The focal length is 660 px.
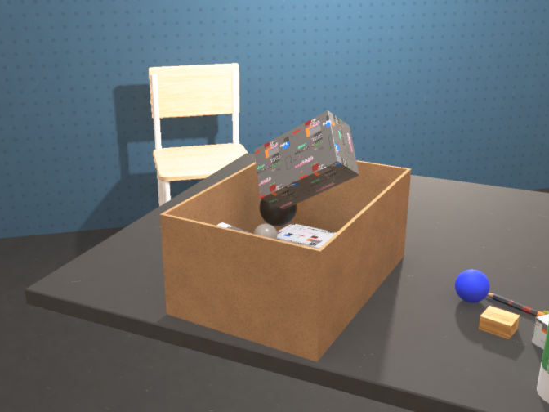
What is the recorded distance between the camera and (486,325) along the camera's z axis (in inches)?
39.02

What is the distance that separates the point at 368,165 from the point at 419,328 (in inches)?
12.86

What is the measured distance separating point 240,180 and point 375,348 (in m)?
0.38

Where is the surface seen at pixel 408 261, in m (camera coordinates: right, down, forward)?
(0.244, 0.102, 1.208)

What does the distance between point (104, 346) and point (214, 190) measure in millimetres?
1537

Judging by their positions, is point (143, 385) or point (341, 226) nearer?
point (341, 226)

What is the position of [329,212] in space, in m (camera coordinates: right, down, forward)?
(0.105, 0.012, 1.269)

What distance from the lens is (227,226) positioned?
100.1 cm

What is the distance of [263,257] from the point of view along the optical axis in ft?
2.97

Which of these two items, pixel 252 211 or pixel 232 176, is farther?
pixel 252 211

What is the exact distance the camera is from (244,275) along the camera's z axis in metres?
0.93

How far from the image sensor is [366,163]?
1.20 meters

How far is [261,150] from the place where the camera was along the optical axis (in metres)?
1.12

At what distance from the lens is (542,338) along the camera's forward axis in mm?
948

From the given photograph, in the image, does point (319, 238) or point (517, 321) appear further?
point (319, 238)

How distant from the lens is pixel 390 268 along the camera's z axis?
3.813 feet

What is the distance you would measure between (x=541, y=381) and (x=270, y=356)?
1.166 feet
